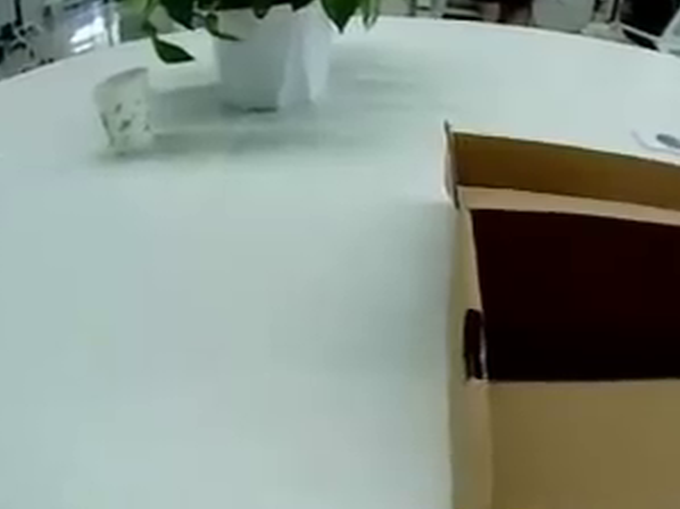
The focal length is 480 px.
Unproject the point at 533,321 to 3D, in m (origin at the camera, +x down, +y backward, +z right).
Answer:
(0.032, -0.213, 0.091)

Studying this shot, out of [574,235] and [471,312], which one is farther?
[574,235]

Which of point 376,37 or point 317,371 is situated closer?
point 317,371

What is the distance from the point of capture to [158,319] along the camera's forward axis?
11.80 inches

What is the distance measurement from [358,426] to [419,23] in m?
0.915

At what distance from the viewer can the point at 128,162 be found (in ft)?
1.624

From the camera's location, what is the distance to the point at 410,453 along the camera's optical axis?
0.690 feet

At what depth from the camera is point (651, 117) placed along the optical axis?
0.529 meters

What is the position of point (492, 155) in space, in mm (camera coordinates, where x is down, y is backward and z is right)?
(-74, -335, 108)

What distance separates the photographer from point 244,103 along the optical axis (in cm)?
55.5

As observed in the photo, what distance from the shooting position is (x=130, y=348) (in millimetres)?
282

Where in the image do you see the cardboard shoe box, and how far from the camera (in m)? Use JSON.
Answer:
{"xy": [656, 446], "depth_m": 0.176}

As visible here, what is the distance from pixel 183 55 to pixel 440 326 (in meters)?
0.491

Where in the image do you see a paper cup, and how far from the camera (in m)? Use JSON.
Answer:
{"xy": [123, 105], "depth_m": 0.471}

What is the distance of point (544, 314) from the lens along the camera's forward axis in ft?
0.691

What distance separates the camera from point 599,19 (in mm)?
2582

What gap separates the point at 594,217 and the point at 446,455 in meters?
0.129

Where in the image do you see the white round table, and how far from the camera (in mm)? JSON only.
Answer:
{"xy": [133, 401], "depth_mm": 250}

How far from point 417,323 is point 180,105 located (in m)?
0.499

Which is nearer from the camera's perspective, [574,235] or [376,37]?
[574,235]
